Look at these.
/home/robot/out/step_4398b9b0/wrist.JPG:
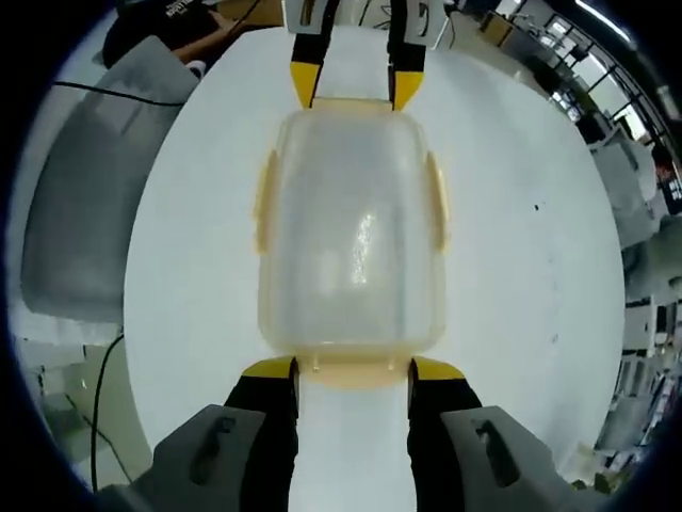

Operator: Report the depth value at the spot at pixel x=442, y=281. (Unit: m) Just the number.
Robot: 0.226
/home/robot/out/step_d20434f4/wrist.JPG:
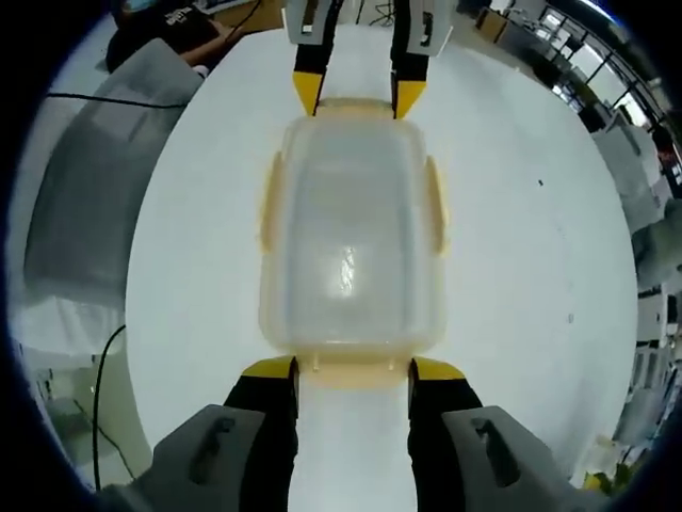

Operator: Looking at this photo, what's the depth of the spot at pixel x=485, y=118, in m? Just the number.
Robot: 0.273
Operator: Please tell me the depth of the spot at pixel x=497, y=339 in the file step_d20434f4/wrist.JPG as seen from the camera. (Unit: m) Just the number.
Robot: 0.198
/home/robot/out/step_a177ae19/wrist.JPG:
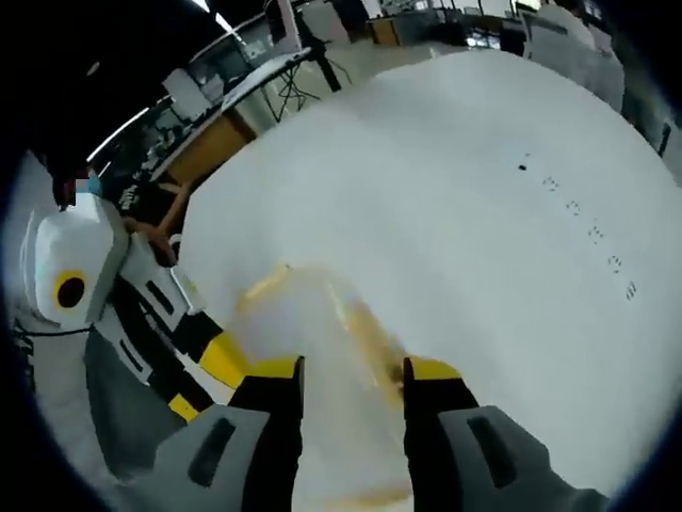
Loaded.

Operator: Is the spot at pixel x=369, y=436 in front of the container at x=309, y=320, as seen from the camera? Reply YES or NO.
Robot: YES
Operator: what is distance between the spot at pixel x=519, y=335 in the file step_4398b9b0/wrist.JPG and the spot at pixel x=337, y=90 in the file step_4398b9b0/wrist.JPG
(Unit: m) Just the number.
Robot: 0.430
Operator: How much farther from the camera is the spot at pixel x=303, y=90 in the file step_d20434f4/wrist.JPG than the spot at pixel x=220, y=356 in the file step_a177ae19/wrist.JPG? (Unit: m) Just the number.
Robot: 0.028
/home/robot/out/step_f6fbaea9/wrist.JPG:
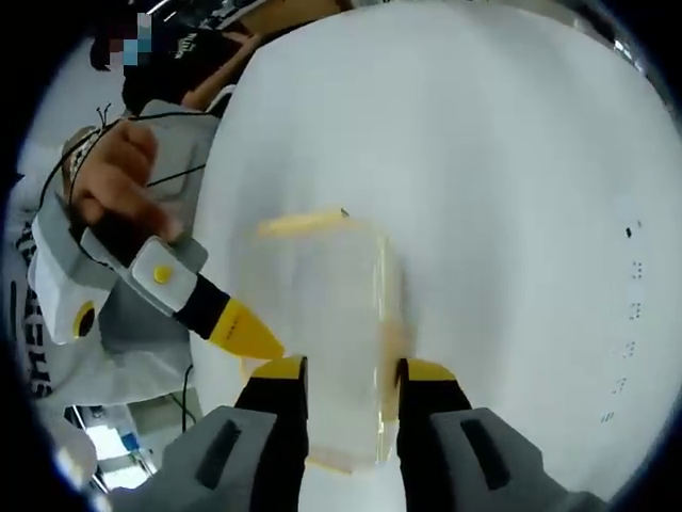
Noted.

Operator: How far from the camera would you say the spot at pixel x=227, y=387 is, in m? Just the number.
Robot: 0.259
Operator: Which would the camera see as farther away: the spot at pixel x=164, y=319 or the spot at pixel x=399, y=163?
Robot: spot at pixel x=164, y=319
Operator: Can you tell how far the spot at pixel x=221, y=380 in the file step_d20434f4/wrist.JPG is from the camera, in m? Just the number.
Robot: 0.176
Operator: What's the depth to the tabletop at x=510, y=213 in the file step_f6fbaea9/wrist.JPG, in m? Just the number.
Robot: 0.156
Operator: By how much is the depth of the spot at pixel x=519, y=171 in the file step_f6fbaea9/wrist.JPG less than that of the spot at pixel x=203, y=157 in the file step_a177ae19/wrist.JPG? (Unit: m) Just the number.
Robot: 1.476
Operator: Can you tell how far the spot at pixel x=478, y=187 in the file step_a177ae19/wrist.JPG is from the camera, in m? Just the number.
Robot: 0.225
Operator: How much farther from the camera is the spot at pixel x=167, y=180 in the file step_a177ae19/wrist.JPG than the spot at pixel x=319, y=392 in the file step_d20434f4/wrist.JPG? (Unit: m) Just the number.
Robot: 0.595
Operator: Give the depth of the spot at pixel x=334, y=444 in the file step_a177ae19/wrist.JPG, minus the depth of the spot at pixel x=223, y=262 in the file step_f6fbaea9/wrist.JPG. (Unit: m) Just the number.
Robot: -0.110
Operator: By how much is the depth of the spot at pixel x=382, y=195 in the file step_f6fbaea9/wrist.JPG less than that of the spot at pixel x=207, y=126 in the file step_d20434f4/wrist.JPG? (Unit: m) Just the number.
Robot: 0.040
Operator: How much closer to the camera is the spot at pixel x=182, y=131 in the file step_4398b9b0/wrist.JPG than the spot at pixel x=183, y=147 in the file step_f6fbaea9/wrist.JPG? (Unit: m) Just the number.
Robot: 0.056
